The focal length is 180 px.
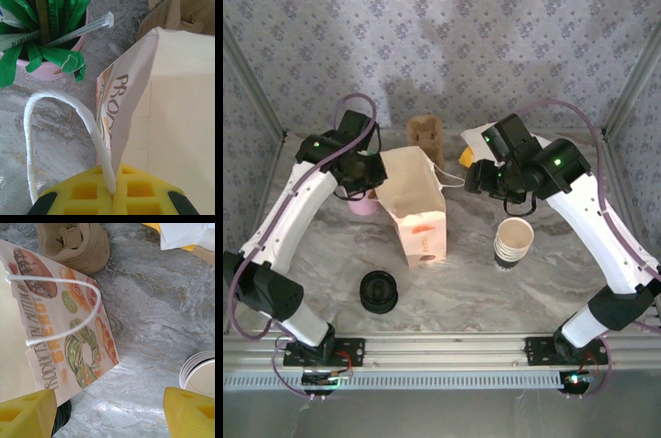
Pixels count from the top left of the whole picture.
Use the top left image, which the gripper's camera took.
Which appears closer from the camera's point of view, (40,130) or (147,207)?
(147,207)

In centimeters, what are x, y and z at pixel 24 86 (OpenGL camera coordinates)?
(-14.4, 3.6, -30.5)

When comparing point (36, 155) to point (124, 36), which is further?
point (124, 36)

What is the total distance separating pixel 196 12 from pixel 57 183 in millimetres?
361

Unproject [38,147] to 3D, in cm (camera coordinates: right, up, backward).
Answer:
(-12.4, -7.2, -31.5)

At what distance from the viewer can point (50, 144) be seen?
320 millimetres

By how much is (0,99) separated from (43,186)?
0.172m

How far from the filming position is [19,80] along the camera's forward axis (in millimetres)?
302

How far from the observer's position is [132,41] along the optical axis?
0.346 meters

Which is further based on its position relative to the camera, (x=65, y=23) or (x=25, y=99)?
(x=25, y=99)

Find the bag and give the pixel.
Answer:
[196,116]

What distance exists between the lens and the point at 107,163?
0.225 feet

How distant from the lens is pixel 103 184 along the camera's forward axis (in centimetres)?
6.9

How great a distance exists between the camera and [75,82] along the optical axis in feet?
1.066

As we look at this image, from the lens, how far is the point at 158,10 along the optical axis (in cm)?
24.0

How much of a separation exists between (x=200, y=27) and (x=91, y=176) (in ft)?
0.908

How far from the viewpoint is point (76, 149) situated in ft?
1.088

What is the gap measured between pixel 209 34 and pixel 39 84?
28.1 cm
